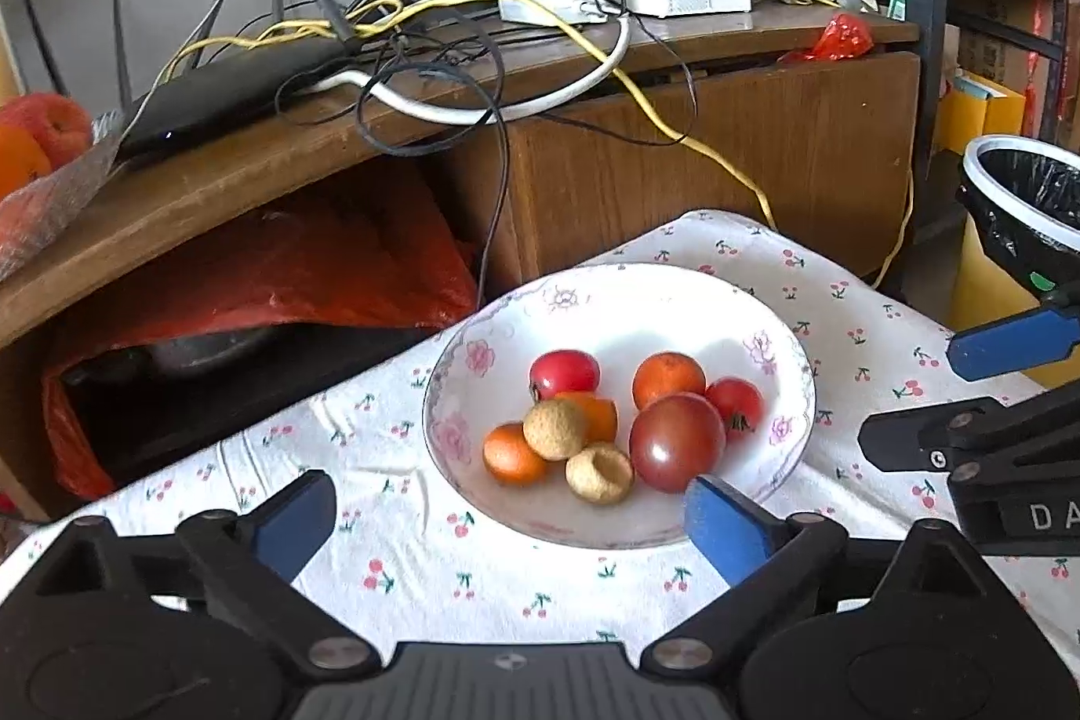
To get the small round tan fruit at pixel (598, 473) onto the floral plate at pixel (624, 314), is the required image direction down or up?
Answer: up
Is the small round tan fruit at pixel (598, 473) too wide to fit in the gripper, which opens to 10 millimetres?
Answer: Yes.
